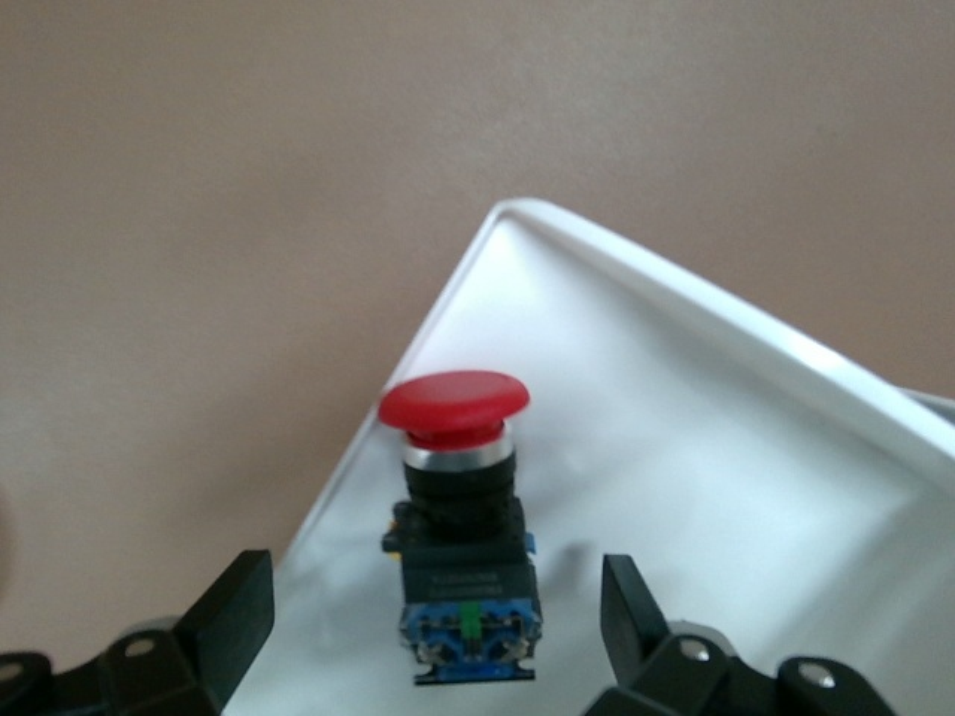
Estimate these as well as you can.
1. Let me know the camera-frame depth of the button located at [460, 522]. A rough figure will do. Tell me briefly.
Estimated at 15 centimeters.
